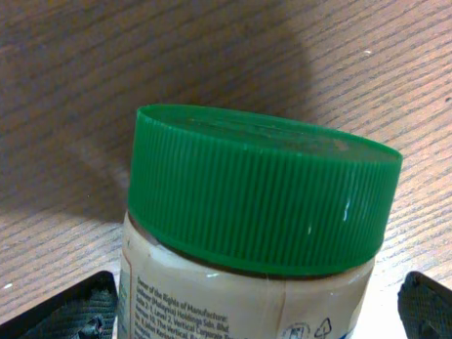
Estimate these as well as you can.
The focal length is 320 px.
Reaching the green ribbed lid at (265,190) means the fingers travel 0.1 inches right, 1.8 inches up and 0.8 inches back.
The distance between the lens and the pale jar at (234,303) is 2.4 inches.
